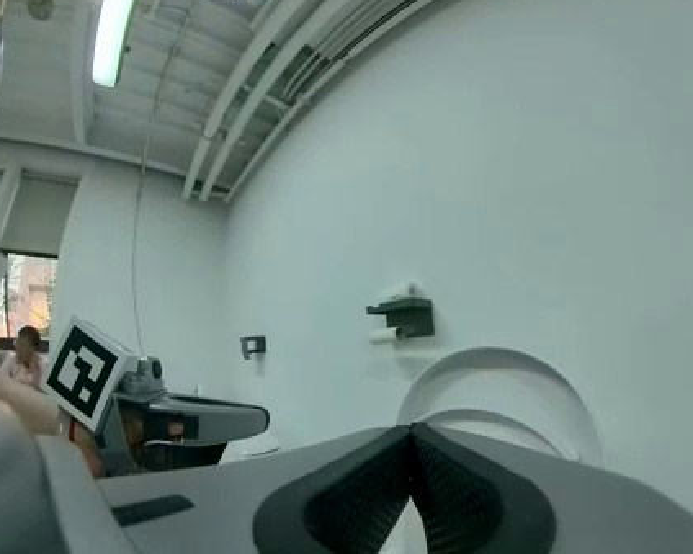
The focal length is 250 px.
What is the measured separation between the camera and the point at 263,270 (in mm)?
1580

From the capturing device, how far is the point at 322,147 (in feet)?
4.195

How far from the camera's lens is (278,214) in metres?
1.547

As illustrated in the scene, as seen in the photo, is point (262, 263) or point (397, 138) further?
point (262, 263)

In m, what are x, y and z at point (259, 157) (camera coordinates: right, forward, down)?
(-0.738, 1.981, -0.970)

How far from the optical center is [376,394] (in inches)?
29.21

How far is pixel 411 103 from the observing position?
837mm

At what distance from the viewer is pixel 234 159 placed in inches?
92.08

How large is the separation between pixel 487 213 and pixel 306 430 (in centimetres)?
113.7

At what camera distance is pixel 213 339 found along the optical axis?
2244 millimetres

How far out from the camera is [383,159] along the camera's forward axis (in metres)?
0.893

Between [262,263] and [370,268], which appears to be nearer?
[370,268]

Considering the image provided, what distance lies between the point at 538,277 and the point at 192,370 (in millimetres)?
2563

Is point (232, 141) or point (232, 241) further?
point (232, 241)

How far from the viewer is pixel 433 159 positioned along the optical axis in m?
0.710

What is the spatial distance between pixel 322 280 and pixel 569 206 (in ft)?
2.943

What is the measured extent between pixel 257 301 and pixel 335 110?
3.995ft

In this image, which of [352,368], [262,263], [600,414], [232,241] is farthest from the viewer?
[232,241]

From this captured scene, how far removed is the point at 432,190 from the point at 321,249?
22.21 inches

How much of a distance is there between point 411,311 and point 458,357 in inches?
11.83

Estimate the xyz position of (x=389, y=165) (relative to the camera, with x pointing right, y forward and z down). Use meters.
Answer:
(0.143, 0.859, -0.405)

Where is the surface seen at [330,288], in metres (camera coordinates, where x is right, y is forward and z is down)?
(-0.063, 1.010, 0.045)

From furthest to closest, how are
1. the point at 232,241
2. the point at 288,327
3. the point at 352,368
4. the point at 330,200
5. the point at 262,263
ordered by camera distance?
1. the point at 232,241
2. the point at 262,263
3. the point at 288,327
4. the point at 330,200
5. the point at 352,368
